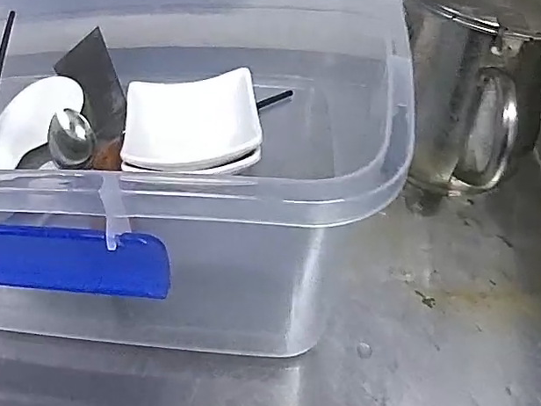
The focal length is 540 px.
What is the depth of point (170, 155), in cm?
30.9
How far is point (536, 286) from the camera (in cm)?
29.4
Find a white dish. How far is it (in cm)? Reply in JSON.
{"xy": [191, 126], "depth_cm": 32.1}
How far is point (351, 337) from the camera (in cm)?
27.3
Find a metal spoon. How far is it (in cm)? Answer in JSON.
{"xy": [69, 130], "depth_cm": 33.2}
